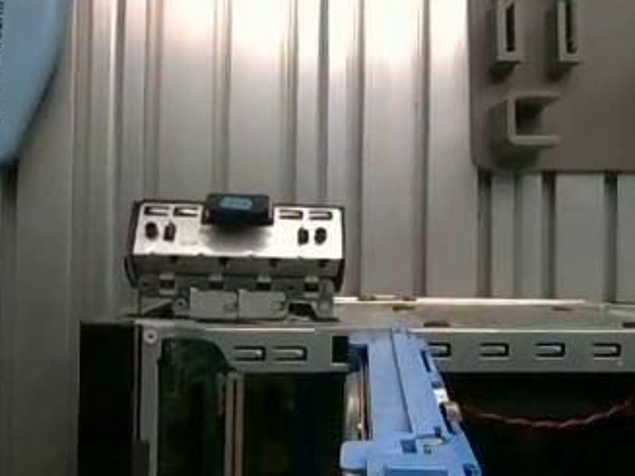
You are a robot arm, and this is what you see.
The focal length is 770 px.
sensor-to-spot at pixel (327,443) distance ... 43.8 cm
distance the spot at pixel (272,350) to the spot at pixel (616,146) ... 28.6 cm
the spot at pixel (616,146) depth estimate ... 46.1 cm
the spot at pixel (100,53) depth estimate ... 45.5 cm
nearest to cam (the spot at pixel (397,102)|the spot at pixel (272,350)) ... The spot at pixel (272,350)
